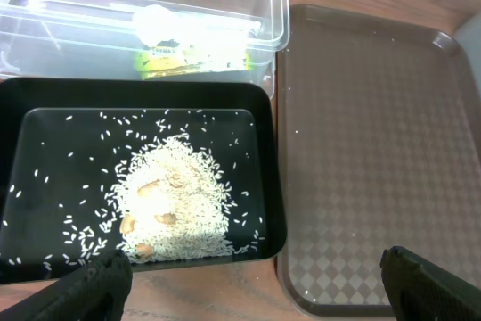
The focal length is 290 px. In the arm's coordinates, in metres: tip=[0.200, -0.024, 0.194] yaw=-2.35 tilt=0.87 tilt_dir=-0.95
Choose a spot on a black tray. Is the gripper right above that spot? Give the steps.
Black tray: pixel (29, 102)
Going straight down, the gripper lands at: (211, 275)
Error right in the picture ≈ -0.199 m
Error up in the picture ≈ 0.162 m
Picture right, in the arm's axes = (cos(yaw), sin(yaw)) = (cos(-2.35), sin(-2.35)) = (-0.703, -0.711)
Picture up, in the arm's axes = (-sin(yaw), cos(yaw)) = (0.711, -0.703)
Move = error right × picture right + error up × picture up = -0.199 × (-0.703, -0.711) + 0.162 × (0.711, -0.703) = (0.255, 0.028) m
Goal = tip + move = (0.200, -0.024) + (0.255, 0.028) = (0.455, 0.004) m
Distance to move = √(0.255² + 0.028²) = 0.257 m
Lined up (within 0.02 m)? 0.257 ≥ 0.02, so no
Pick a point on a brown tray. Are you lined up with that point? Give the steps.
Brown tray: pixel (393, 181)
Going straight down, the gripper lands at: (211, 275)
Error right in the picture ≈ 0.214 m
Error up in the picture ≈ 0.110 m
Picture right, in the arm's axes = (cos(yaw), sin(yaw)) = (cos(-2.35), sin(-2.35)) = (-0.703, -0.711)
Picture up, in the arm's axes = (-sin(yaw), cos(yaw)) = (0.711, -0.703)
Move = error right × picture right + error up × picture up = 0.214 × (-0.703, -0.711) + 0.110 × (0.711, -0.703) = (-0.072, -0.229) m
Goal = tip + move = (0.200, -0.024) + (-0.072, -0.229) = (0.128, -0.253) m
Distance to move = √((-0.072)² + (-0.229)²) = 0.240 m
Lined up (within 0.02 m)? 0.240 ≥ 0.02, so no
